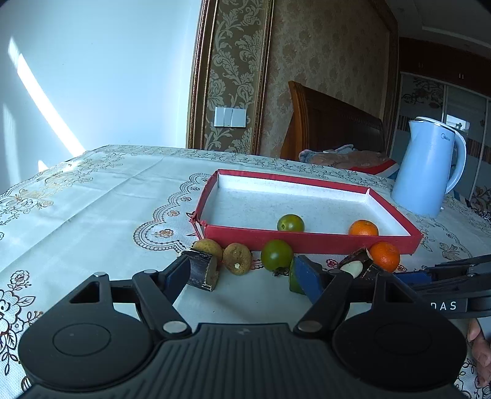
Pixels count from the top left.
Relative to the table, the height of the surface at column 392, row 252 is 2.8 centimeters.
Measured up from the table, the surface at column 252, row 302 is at 0.0 centimeters.
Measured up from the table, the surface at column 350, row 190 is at 2.5 centimeters.
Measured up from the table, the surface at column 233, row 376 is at 10.5 centimeters.
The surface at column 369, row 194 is 2.5 centimeters above the table.
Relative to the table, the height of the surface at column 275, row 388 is 10.6 centimeters.
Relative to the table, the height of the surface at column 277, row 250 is 2.6 centimeters.
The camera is 15.7 centimeters above the table.
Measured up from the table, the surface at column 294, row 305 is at 0.0 centimeters.
